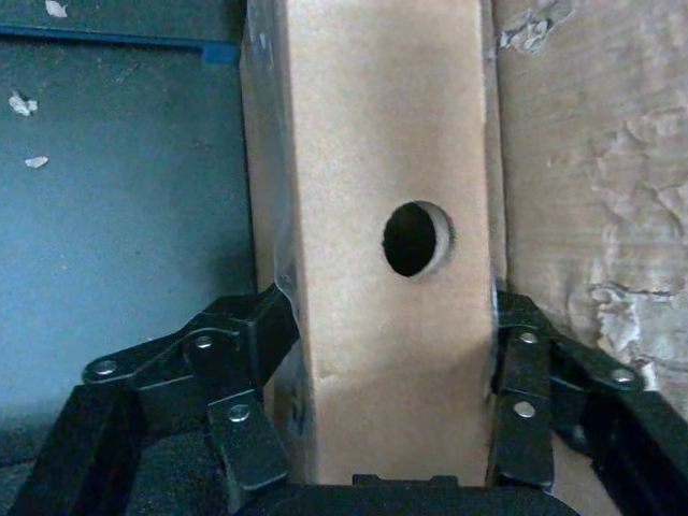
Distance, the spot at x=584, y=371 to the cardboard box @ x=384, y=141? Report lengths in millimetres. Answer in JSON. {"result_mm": 71}
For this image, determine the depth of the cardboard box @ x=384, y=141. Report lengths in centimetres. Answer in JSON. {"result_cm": 11.3}
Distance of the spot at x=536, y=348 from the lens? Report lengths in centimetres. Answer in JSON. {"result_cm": 11.2}
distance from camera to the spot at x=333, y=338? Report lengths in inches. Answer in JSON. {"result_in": 4.4}
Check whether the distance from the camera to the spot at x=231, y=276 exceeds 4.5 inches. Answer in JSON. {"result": true}
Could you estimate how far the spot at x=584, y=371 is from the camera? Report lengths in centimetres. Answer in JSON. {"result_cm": 10.7}
